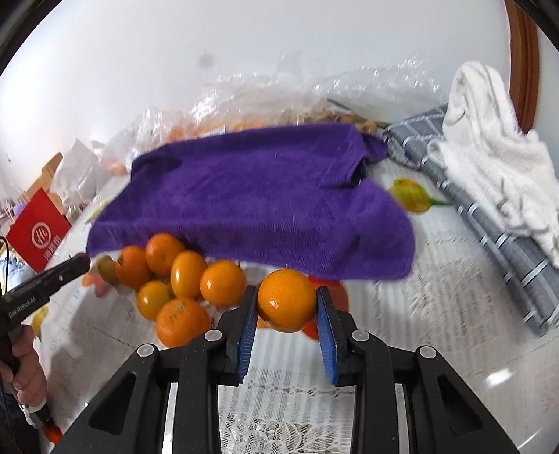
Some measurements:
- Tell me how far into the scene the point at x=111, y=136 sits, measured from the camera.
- Its depth is about 52 cm.
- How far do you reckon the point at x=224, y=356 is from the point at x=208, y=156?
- Approximately 34 cm.
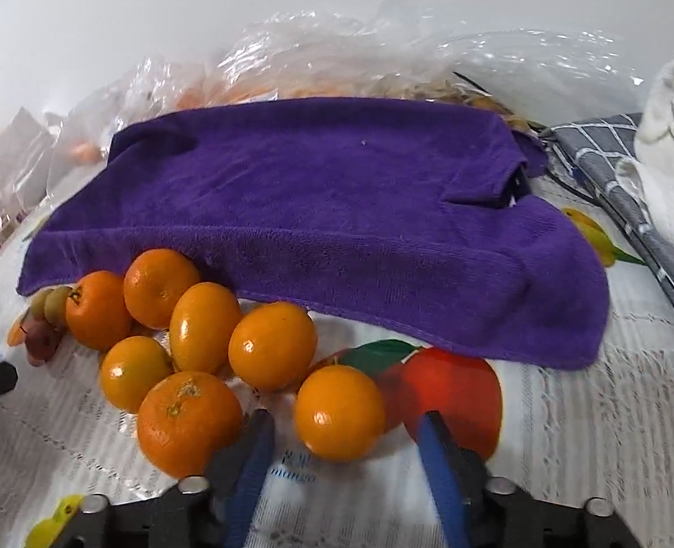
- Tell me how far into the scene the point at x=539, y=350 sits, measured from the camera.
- Its depth is about 13 cm.
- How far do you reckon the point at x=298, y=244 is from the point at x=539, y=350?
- Approximately 11 cm.
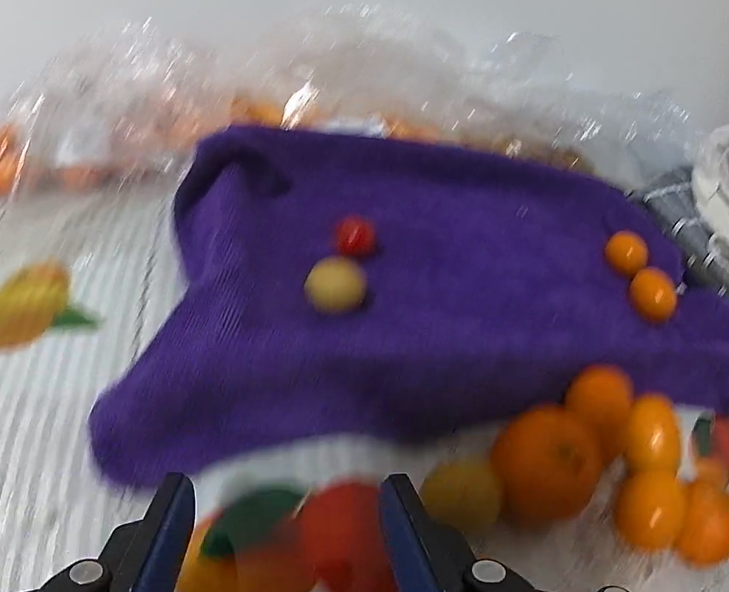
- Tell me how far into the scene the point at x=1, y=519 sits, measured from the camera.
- Its depth is about 10 cm.
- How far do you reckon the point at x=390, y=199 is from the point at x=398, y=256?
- Approximately 7 cm.
